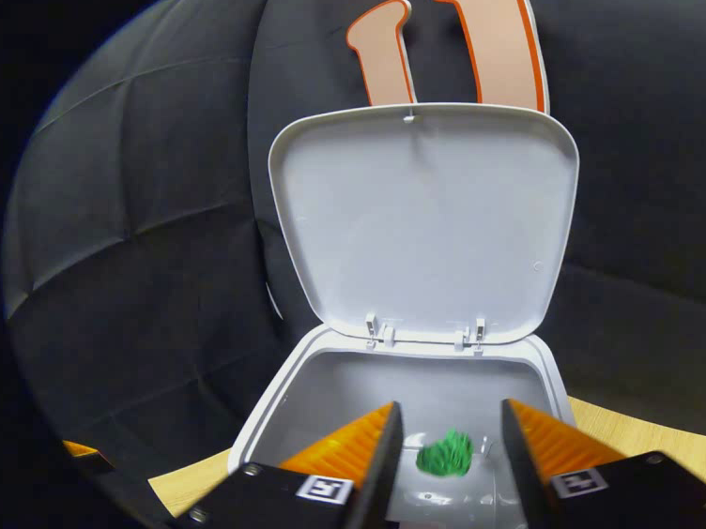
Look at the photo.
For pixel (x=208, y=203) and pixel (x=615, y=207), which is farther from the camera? pixel (x=208, y=203)
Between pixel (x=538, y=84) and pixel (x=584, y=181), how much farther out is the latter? 1.4 inches
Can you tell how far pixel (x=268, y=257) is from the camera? 22.8 inches
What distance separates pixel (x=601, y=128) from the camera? 8.2 inches
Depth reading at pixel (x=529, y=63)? 8.3 inches
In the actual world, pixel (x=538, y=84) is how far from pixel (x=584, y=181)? 5.4 inches
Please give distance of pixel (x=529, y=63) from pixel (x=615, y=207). 8.3 inches
